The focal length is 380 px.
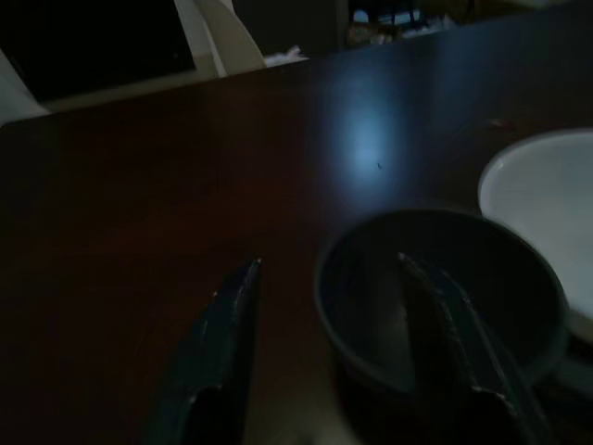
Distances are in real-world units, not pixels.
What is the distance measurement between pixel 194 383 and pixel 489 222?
162mm

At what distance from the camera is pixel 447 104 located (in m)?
0.41

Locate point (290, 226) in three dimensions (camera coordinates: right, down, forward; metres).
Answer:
(-0.008, 0.005, 0.309)

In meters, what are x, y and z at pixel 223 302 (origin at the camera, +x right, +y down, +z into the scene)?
(-0.017, 0.018, 0.084)

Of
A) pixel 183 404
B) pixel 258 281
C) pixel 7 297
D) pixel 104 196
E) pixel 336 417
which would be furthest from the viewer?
pixel 104 196

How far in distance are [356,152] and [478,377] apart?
0.32 meters

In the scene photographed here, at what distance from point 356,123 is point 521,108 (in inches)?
6.74

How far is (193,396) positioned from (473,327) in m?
0.05

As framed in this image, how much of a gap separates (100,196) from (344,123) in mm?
267

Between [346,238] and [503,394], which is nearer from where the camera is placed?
[503,394]

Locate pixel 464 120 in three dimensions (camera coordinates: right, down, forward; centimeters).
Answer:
(16.9, -10.3, 38.7)

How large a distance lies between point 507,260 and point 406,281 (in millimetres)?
104

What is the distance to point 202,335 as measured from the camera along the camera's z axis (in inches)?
2.96

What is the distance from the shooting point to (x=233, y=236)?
1.015 ft

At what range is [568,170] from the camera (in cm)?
24.1

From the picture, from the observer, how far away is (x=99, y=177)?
41.0 centimetres

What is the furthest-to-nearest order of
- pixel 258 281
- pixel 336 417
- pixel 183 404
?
1. pixel 336 417
2. pixel 258 281
3. pixel 183 404

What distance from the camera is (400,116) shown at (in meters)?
0.41

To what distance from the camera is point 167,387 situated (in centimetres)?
6.5

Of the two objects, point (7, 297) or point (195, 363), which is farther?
point (7, 297)

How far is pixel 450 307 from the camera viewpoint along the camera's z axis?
7.9 centimetres

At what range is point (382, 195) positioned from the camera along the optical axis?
12.67 inches

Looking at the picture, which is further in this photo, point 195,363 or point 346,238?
point 346,238
